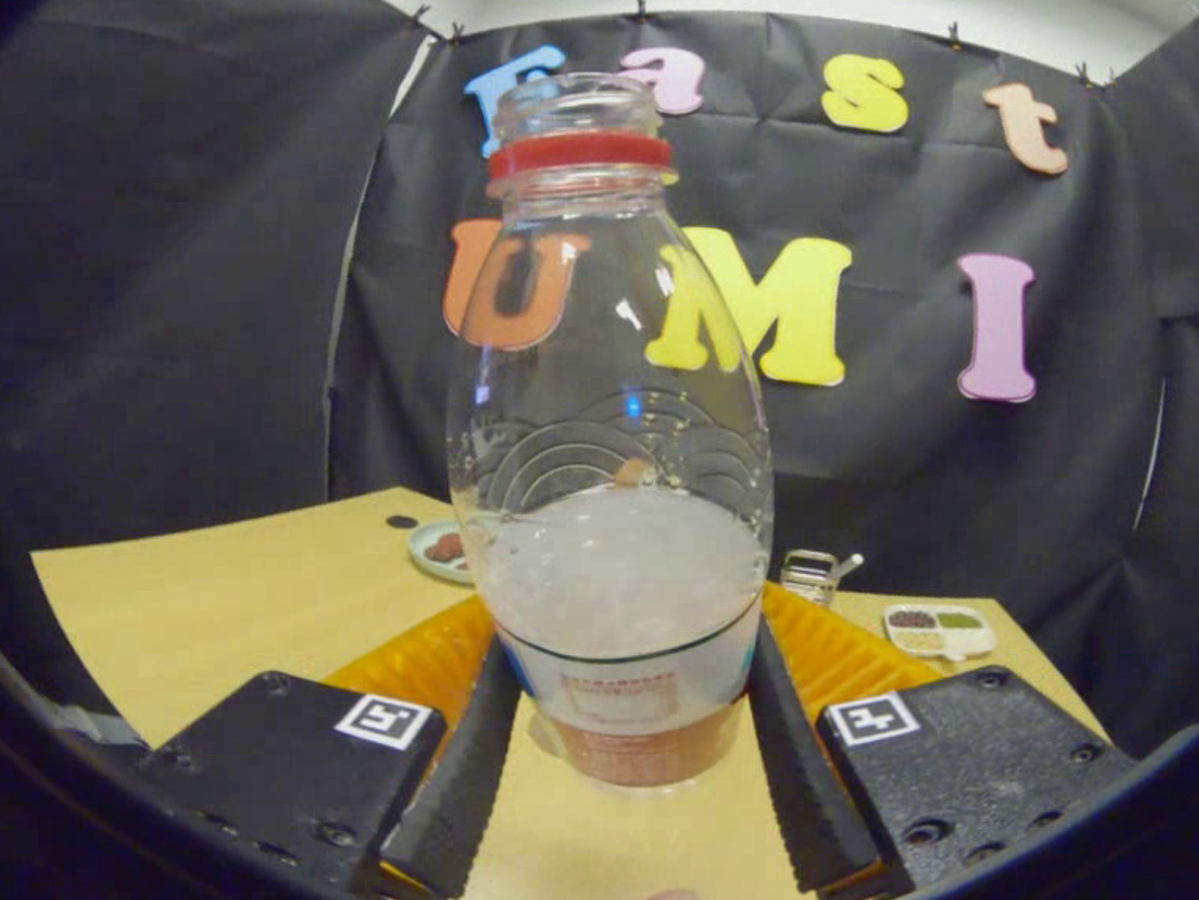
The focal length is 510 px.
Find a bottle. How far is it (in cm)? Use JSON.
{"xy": [605, 425], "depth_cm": 8.2}
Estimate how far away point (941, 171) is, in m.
0.782
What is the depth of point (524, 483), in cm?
8.5
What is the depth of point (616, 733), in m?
0.092
